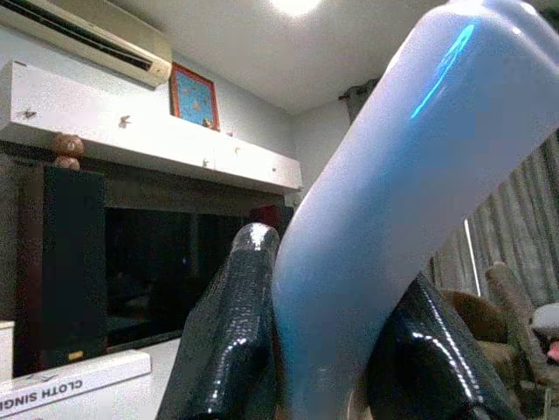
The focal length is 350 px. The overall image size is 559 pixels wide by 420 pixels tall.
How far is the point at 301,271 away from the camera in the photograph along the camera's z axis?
62 mm

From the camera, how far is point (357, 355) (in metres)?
0.06

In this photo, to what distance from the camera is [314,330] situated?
2.40 inches

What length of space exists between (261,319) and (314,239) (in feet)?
0.05

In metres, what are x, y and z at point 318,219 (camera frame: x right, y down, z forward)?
(0.007, 0.002, 0.061)

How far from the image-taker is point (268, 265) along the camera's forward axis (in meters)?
0.07

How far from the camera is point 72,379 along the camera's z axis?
0.87 meters

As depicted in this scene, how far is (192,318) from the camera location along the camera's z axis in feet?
0.21

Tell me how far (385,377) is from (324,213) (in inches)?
1.21

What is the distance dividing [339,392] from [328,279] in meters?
0.02

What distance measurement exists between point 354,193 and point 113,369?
1.05 meters

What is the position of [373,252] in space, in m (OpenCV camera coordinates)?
(0.016, 0.008, 0.058)

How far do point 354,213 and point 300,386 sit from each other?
0.03m

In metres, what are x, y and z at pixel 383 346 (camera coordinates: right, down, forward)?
(0.018, 0.025, 0.062)

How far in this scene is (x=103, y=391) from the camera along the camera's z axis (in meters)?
0.88

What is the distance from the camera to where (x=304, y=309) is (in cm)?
6.1

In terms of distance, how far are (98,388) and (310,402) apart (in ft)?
3.35

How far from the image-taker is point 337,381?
64 millimetres
